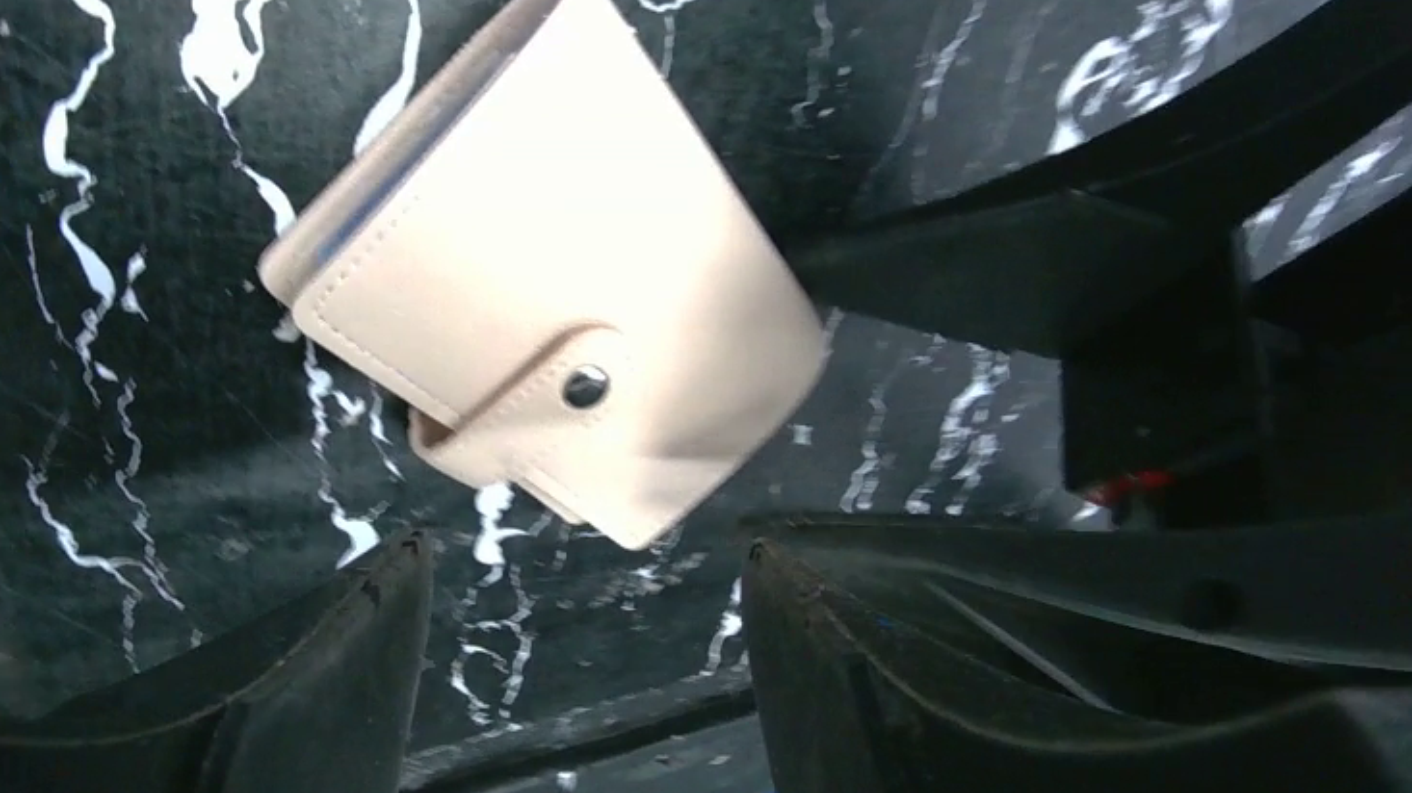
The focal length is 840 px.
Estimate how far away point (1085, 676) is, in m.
0.14
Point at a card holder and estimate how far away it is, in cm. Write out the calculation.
Position in the image: (528, 266)
Opposite edges: (411, 435), (711, 153)
Apparent span = √((711 - 411)² + (435 - 153)²) = 412 px
Real span ≈ 8.1 cm
Distance from the camera = focal length × real span / apparent span = 840 × 8.1 / 412 = 16.5 cm
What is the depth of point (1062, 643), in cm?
13.9
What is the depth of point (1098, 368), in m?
0.19
